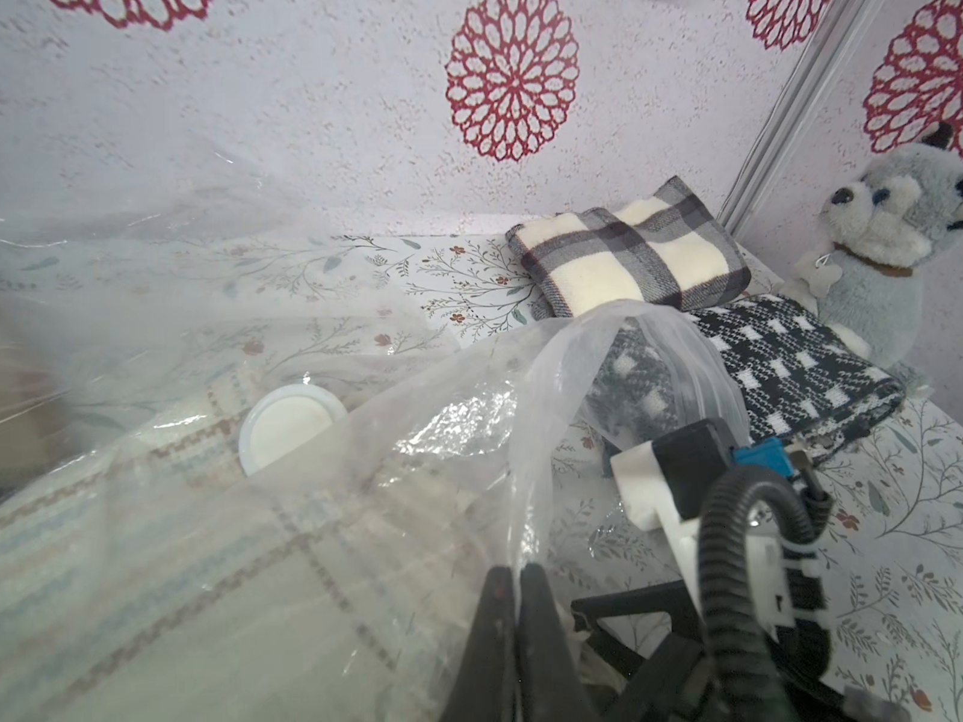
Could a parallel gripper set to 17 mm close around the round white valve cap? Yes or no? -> no
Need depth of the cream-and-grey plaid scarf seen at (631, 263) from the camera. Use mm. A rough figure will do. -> It's 438 mm away.
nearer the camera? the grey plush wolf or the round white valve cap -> I'd say the round white valve cap.
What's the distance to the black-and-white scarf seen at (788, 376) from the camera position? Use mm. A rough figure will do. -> I'd say 359 mm.
